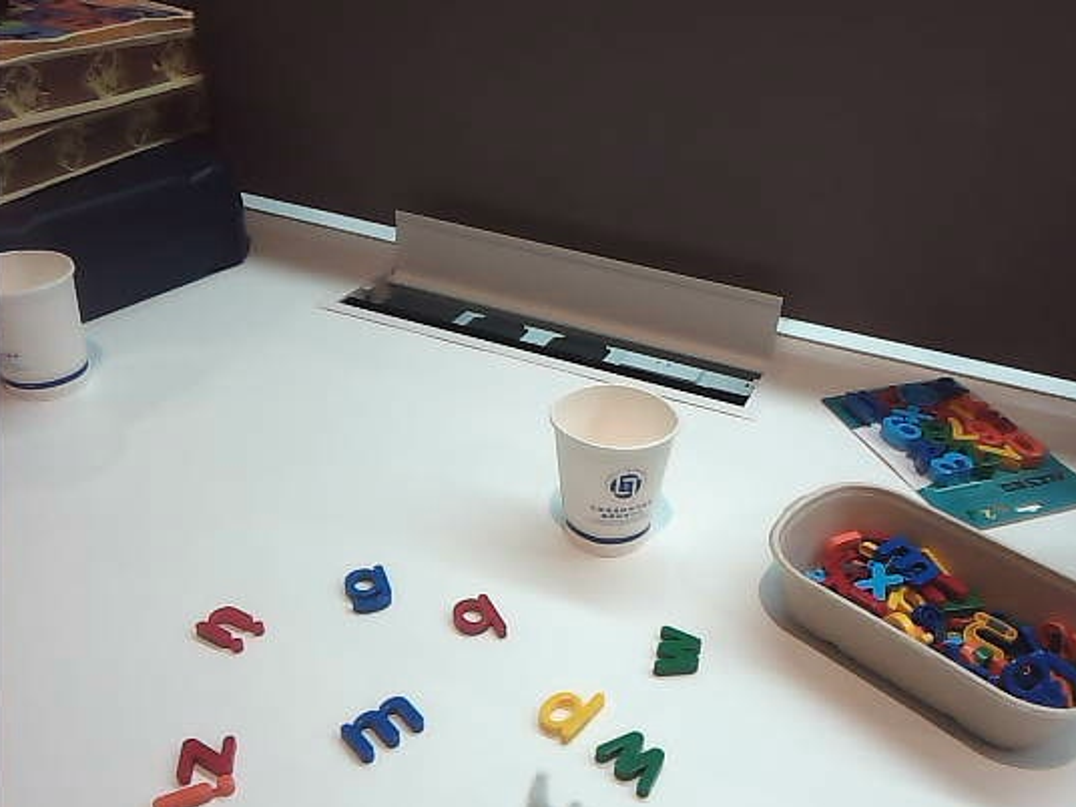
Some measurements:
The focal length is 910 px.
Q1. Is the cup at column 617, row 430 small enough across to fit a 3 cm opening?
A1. no

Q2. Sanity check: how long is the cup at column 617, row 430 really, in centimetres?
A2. approx. 10.2 cm

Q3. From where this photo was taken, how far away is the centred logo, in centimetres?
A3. approx. 51.3 cm

